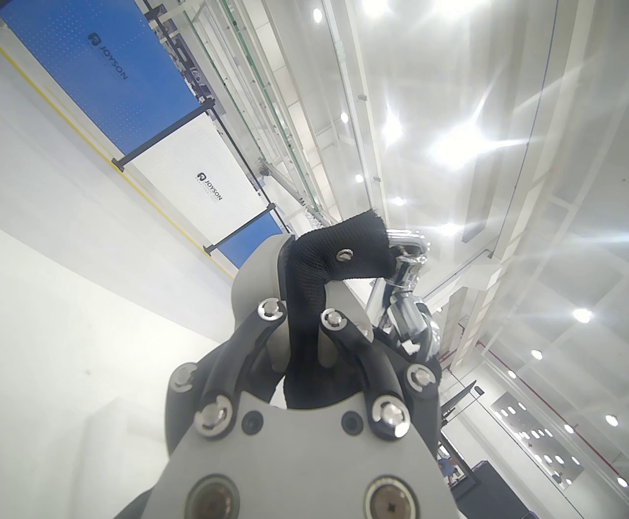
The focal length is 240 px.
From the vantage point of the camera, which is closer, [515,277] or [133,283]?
[133,283]

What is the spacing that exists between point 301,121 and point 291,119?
409 mm

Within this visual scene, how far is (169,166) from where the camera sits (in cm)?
251.6

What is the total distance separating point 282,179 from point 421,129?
4708 mm

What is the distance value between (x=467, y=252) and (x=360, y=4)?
22.818 ft

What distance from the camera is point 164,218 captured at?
2.713 metres

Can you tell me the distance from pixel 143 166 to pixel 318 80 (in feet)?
18.070

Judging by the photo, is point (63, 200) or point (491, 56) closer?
point (63, 200)

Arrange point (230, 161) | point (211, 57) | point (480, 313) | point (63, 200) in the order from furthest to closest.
point (480, 313) > point (211, 57) > point (230, 161) > point (63, 200)

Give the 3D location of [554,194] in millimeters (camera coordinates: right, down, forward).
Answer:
(5892, -1601, 5572)

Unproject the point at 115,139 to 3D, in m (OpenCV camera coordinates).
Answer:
(-1.989, -1.198, 2.175)

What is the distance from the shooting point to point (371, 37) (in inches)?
188.30

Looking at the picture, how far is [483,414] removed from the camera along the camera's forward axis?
324.31 inches

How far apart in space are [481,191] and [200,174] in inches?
282.23

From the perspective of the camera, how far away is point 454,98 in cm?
516.0

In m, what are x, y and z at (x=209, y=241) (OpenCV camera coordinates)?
(-1.544, -0.258, 3.400)

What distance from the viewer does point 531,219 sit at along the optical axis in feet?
20.594

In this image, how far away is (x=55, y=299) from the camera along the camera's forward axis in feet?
1.029

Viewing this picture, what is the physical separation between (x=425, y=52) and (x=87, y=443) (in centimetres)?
692.2

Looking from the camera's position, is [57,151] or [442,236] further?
[442,236]

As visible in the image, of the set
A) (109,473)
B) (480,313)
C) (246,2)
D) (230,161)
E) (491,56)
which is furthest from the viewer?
(480,313)

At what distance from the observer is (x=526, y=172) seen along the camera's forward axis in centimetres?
498.1

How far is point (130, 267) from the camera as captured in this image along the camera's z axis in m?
1.601
